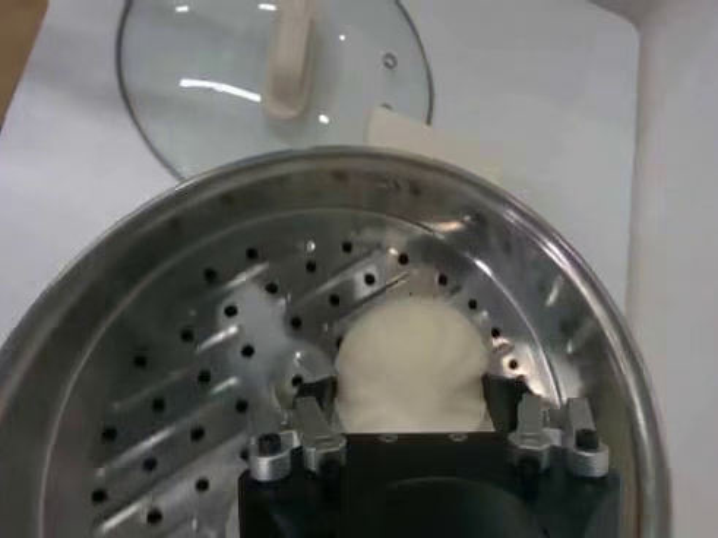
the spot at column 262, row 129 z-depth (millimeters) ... 439
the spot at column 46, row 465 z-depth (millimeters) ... 218
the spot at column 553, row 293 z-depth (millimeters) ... 249
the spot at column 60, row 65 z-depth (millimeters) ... 417
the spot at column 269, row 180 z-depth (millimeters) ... 215
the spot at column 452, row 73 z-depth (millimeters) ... 488
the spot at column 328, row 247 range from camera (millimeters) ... 281
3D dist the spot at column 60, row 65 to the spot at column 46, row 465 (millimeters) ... 341
